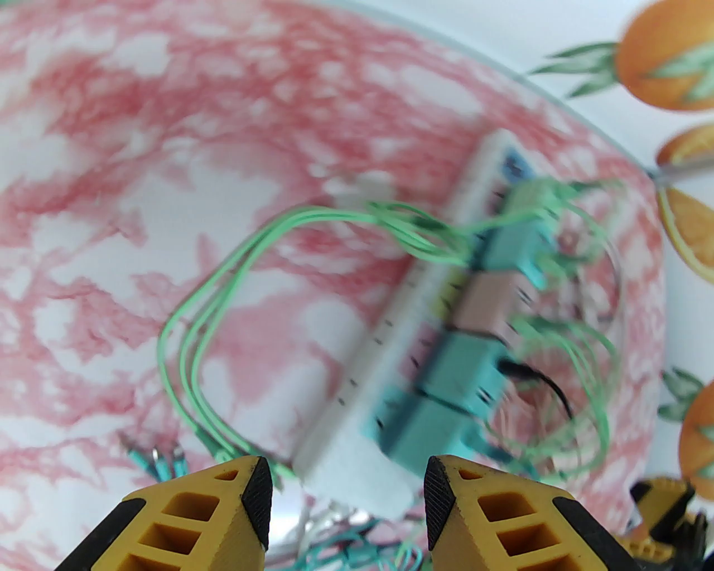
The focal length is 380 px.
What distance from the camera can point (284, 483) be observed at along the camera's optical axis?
212 mm

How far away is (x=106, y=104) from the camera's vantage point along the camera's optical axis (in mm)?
179

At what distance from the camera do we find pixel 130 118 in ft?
0.611

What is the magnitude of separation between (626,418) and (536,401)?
25.7 centimetres

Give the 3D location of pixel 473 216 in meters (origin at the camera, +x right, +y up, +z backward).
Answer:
(0.087, 0.049, -0.244)

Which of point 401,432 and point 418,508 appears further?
point 418,508

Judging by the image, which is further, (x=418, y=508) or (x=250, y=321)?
(x=418, y=508)

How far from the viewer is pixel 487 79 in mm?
309

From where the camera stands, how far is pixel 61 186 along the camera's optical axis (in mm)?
168

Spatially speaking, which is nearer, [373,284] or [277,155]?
[277,155]

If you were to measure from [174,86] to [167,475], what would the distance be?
0.798 ft

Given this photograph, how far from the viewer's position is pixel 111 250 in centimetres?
18.2

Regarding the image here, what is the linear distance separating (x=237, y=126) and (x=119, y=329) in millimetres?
142

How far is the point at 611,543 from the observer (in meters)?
0.041

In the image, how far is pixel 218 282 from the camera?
8.11 inches

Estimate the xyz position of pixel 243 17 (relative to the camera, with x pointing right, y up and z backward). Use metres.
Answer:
(-0.077, 0.203, -0.217)

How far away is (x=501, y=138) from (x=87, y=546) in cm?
33.2
